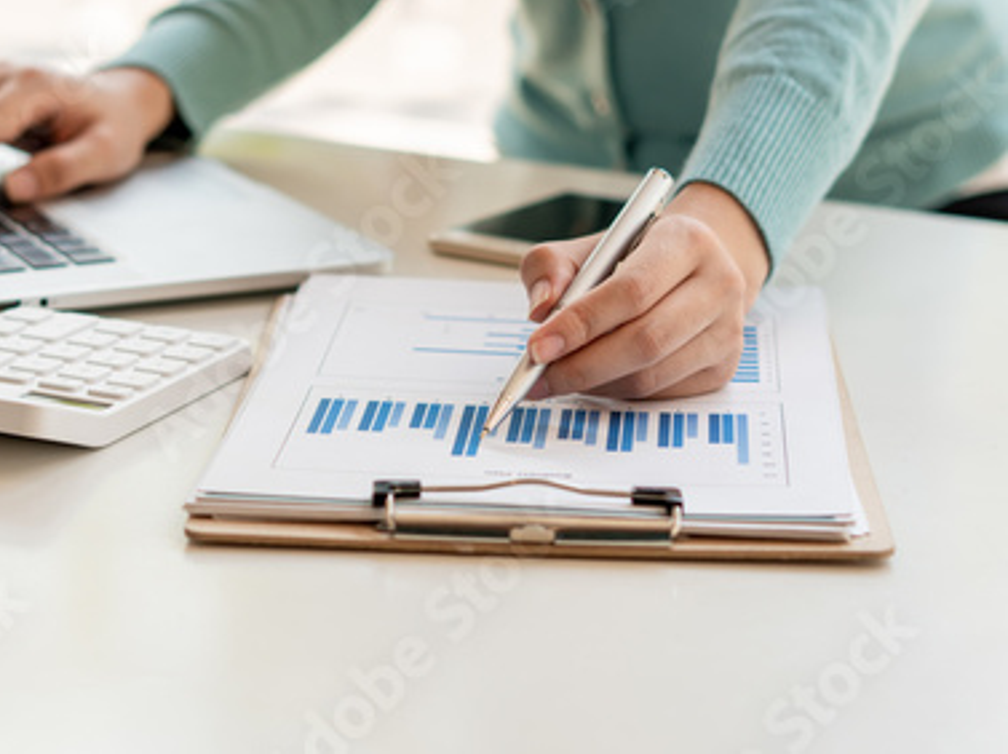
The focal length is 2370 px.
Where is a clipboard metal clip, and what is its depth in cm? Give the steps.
Pixel: (530, 522)
Edge pixels: (372, 504), (680, 522)
Apparent size = sqrt((680 - 372)^2 + (522 - 504)^2) = 309 px
Physical size: about 10.0 cm
Distance = focal length * physical size / apparent size = 2370 * 10.0 / 309 = 76.7 cm
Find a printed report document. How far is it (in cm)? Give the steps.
Pixel: (450, 378)
Edge pixels: (241, 405), (840, 437)
Apparent size = sqrt((840 - 241)^2 + (437 - 405)^2) = 600 px
Physical size: about 21.3 cm
Distance = focal length * physical size / apparent size = 2370 * 21.3 / 600 = 84.1 cm
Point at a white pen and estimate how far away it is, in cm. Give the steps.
Pixel: (592, 279)
Edge pixels: (485, 434), (664, 172)
Apparent size = sqrt((664 - 485)^2 + (434 - 172)^2) = 317 px
Physical size: about 11.7 cm
Distance = focal length * physical size / apparent size = 2370 * 11.7 / 317 = 87.5 cm
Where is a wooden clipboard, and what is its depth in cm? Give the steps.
Pixel: (562, 552)
Edge pixels: (188, 520), (889, 530)
Apparent size = sqrt((889 - 188)^2 + (530 - 520)^2) = 701 px
Physical size: about 22.8 cm
Distance = focal length * physical size / apparent size = 2370 * 22.8 / 701 = 77.1 cm
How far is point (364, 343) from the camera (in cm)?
92.1
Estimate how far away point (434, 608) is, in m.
0.738
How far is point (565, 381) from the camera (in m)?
0.847
